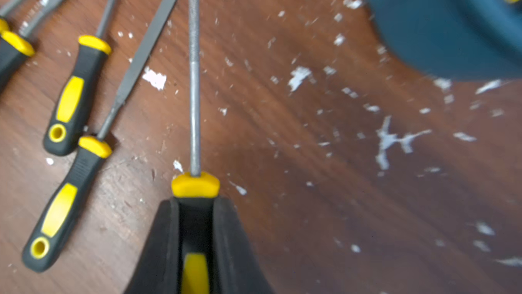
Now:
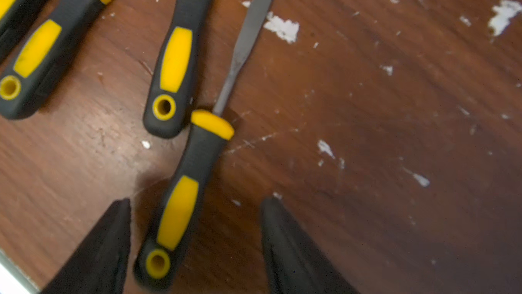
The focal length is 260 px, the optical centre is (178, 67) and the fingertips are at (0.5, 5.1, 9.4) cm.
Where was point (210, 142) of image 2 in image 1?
[90, 159]
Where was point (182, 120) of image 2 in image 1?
[71, 142]
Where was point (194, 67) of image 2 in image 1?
[84, 105]
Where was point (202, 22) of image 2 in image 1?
[97, 73]
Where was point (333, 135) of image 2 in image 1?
[184, 156]
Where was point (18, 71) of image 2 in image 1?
out of view
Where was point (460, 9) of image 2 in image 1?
[271, 71]
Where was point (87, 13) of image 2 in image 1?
[12, 62]
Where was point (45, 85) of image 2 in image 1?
out of view
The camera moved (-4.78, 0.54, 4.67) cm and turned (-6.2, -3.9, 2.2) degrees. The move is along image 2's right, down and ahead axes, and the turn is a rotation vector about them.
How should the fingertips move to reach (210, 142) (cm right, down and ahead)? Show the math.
In image 1: (90, 159)
Lens distortion: small
Without the rotation = (90, 159) rotated by (6.2, 3.9, -2.2) degrees = (115, 130)
Disparity in x = 115 - 210 = -95 px
Pixels from centre = 115 - 178 = -63 px
Depth = (focal length * move right - pixels from centre * move ahead) / disparity = (260 * (-4.78) - (-63) * 4.67) / (-95) = (-1242.8 - (-294.21)) / (-95) = -948.59 / (-95) = 10.0 cm
Right of the camera ≈ 1.2 cm
Down from the camera ≈ 2.7 cm
From the fingertips = (right, down, depth) - fingertips = (1.2, 2.7, 10.0) - (0.5, 5.1, 9.4) = (0.7, -2.4, 0.6) cm
Between the fingers? no
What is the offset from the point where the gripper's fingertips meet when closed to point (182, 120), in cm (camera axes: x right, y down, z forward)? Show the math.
In image 1: (71, 142)
Lens distortion: small
Without the rotation = (71, 142) rotated by (6.2, 3.9, -2.2) degrees = (96, 114)
Disparity in x = 96 - 182 = -86 px
Pixels from centre = 96 - 178 = -82 px
Depth = (focal length * move right - pixels from centre * move ahead) / disparity = (260 * (-4.78) - (-82) * 4.67) / (-86) = (-1242.8 - (-382.94)) / (-86) = -859.86 / (-86) = 10.0 cm
Right of the camera = (x - centre x) * depth / focal length = (182 - 178) * 10.0 / 260 = 0.2 cm
Down from the camera = (y - centre y) * depth / focal length = (120 - 67) * 10.0 / 260 = 2.0 cm
From the fingertips = (right, down, depth) - fingertips = (0.2, 2.0, 10.0) - (0.5, 5.1, 9.4) = (-0.3, -3.1, 0.6) cm
Between the fingers? no
